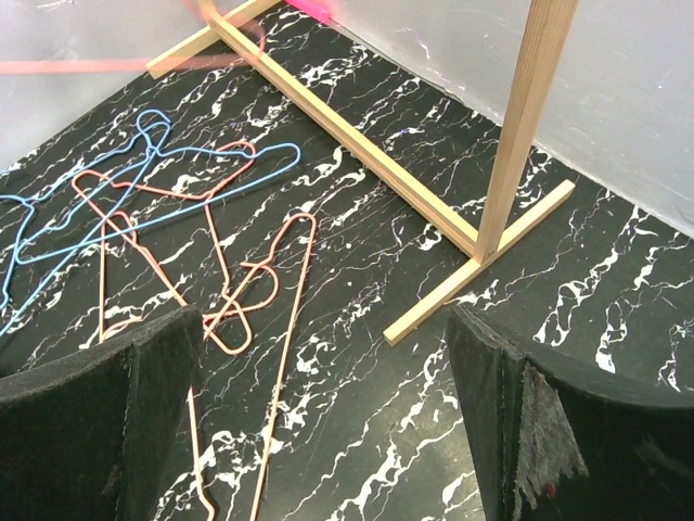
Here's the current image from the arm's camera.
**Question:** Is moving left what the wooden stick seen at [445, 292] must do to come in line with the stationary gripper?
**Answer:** Yep

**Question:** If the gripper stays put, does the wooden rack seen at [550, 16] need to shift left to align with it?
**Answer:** Yep

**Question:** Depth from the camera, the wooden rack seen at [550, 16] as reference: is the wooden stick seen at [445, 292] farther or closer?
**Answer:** Farther

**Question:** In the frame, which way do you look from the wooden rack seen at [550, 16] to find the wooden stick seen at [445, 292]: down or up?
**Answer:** Down

